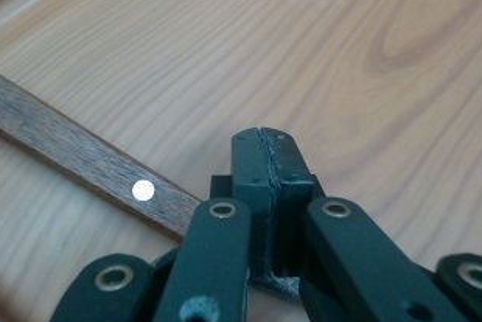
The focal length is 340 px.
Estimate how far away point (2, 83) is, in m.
0.106
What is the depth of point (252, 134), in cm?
9.8
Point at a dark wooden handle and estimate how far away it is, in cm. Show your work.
Pixel: (78, 153)
Endpoints: (66, 174), (91, 133)
Apparent span = √((91 - 66)² + (174 - 133)²) = 48 px
Physical span ≈ 1.4 cm
Distance = focal length · physical span / apparent span = 340 · 1.4 / 48 = 9.9 cm
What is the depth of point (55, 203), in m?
0.103
